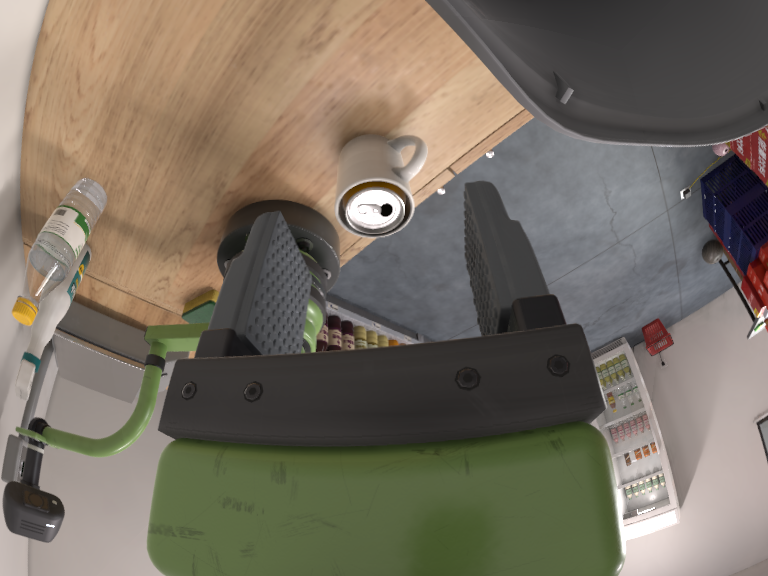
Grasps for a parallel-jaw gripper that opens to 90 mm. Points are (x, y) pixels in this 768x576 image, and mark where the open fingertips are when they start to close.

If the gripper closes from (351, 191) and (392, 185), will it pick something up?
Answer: No

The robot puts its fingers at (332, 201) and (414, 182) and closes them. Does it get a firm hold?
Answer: Yes

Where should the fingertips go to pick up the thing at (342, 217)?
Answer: [[329, 193], [414, 183]]

